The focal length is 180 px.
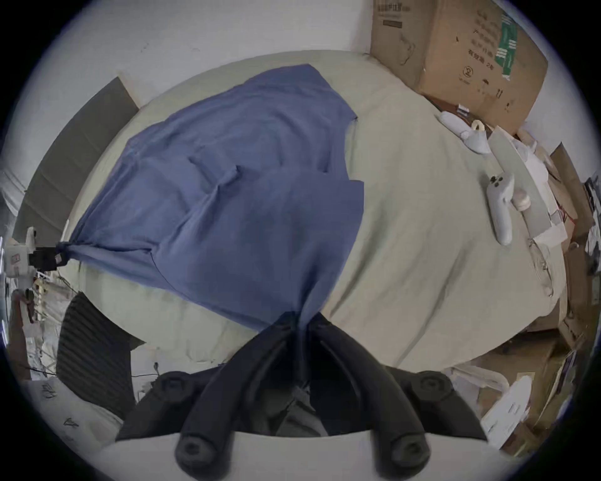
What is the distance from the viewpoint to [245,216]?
0.503 feet

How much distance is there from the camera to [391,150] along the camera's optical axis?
21.4 cm

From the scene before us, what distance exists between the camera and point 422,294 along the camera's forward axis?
0.146 m

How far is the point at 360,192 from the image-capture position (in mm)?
188

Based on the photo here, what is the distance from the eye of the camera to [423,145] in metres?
0.219

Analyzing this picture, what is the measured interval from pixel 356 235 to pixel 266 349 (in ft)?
0.452

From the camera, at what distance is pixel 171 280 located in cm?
13.8

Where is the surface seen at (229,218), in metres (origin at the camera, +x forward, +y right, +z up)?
(0.153, -0.065, 0.021)

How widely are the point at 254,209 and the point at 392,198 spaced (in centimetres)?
15.4

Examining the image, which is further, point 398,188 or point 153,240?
point 398,188

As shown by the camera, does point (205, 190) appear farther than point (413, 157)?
No

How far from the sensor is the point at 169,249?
5.71 inches

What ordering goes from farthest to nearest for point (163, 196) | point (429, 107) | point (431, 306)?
point (429, 107)
point (163, 196)
point (431, 306)

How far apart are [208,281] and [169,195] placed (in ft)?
0.396

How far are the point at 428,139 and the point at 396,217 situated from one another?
0.653ft

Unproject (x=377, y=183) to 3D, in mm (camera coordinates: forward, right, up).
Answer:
(195, 92, 69)

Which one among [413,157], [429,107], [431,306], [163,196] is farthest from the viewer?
[429,107]

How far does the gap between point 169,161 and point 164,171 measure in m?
0.018

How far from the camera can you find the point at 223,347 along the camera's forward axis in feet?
0.479

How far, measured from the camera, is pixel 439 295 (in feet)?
0.469

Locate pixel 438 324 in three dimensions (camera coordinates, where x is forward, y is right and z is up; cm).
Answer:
(13.2, 14.1, -8.6)

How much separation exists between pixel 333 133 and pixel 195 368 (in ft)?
1.117

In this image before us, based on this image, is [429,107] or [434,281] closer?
[434,281]
